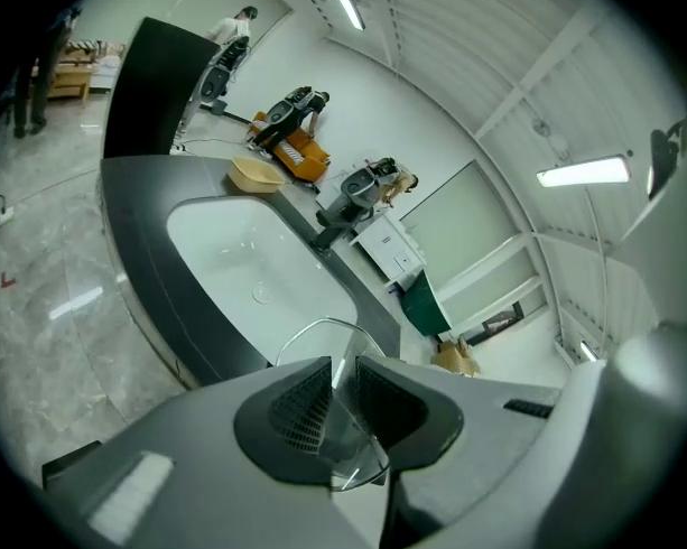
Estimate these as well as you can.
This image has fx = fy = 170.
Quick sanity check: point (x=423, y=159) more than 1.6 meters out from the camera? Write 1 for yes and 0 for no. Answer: 1
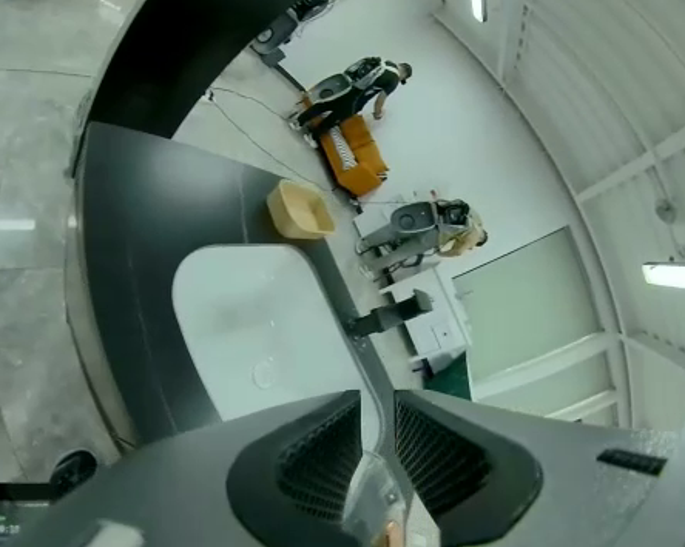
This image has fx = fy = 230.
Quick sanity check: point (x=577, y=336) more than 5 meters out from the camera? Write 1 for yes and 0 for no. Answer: 0
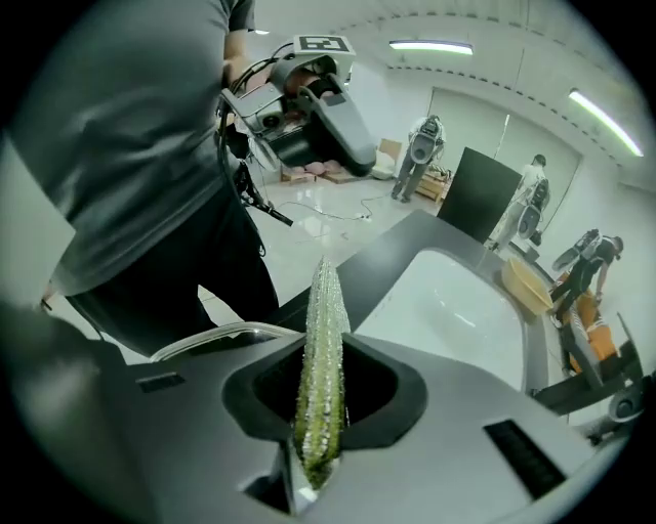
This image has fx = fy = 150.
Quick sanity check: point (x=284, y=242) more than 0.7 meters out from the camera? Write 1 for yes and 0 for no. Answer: 1
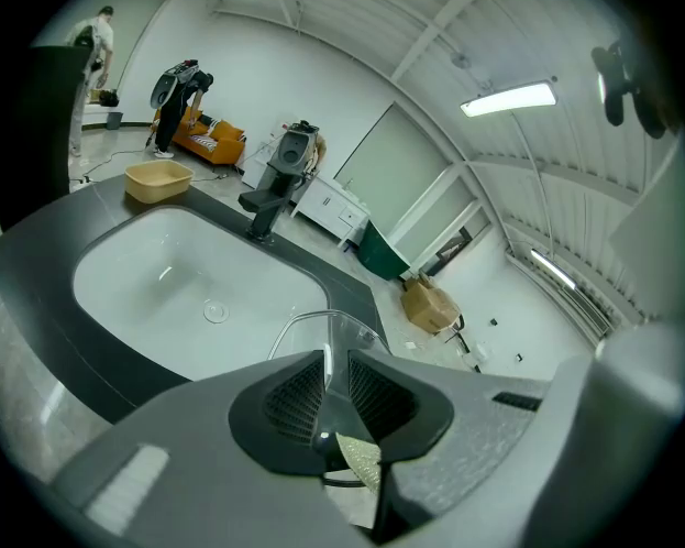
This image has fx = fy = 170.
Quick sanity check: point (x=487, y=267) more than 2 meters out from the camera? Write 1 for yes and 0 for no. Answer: 1
